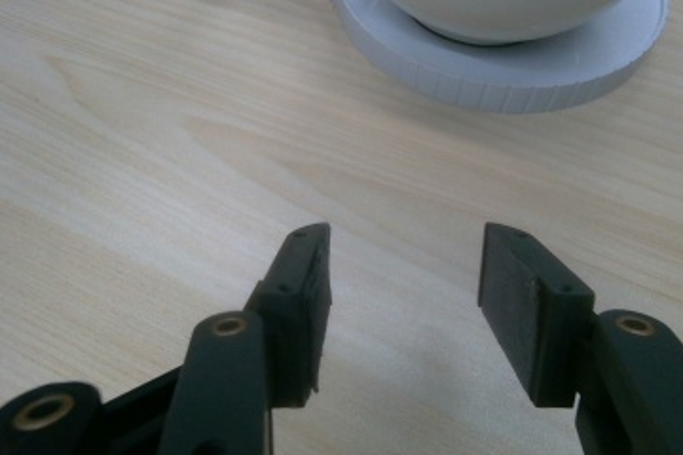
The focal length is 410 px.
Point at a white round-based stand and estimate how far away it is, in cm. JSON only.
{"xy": [545, 74], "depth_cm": 17.6}
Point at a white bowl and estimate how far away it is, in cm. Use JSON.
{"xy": [475, 21], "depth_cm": 15.8}
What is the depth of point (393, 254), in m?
0.153
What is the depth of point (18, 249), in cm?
15.2
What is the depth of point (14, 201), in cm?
16.1
